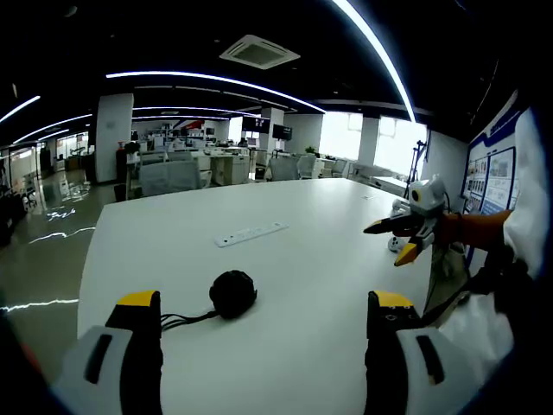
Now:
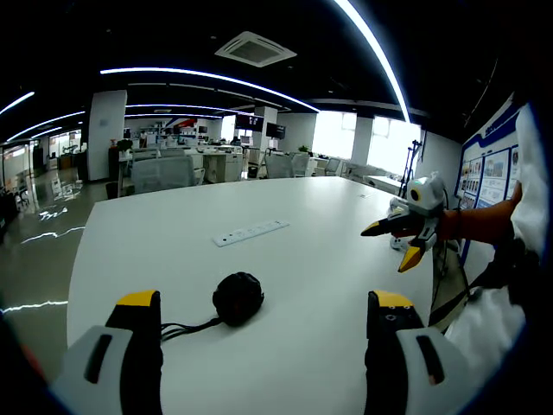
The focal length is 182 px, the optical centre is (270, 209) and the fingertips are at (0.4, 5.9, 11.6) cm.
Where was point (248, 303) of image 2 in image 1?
[242, 298]
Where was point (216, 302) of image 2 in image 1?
[212, 296]
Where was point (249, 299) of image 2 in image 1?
[243, 295]
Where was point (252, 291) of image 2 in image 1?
[246, 288]
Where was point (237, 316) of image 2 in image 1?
[232, 310]
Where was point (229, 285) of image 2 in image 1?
[223, 282]
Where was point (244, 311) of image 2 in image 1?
[238, 306]
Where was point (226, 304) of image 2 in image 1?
[222, 299]
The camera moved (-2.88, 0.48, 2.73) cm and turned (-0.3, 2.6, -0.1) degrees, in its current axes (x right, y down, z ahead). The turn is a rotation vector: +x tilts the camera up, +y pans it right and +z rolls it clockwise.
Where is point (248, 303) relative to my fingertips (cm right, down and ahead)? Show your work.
Same point in image 1: (242, 298)
Lens distortion: small
With the camera's turn undone = (242, 298) rotated by (0.3, -2.6, 0.1) degrees = (233, 297)
Disparity in x = 233 - 248 = -15 px
Pixels from centre = 233 - 270 = -37 px
Depth = (focal length × move right - pixels from centre × move ahead) / disparity = (182 × (-2.88) - (-37) × 2.73) / (-15) = (-524.16 - (-101.01)) / (-15) = -423.15 / (-15) = 28.2 cm
Right of the camera ≈ -3.9 cm
Down from the camera ≈ 16.0 cm
Offset = (right, down, depth) - fingertips = (-3.9, 16.0, 28.2) - (0.4, 5.9, 11.6) = (-4.3, 10.1, 16.6) cm
Between the fingers? no
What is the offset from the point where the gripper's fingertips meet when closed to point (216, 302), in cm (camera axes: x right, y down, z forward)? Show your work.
Same point in image 1: (212, 296)
Lens distortion: too large to triangulate
Depth by eye ≈ 25.8 cm
Right of the camera ≈ -8.8 cm
Down from the camera ≈ 14.9 cm
Offset = (right, down, depth) - fingertips = (-8.8, 14.9, 25.8) - (0.4, 5.9, 11.6) = (-9.2, 9.0, 14.2) cm
Between the fingers? no
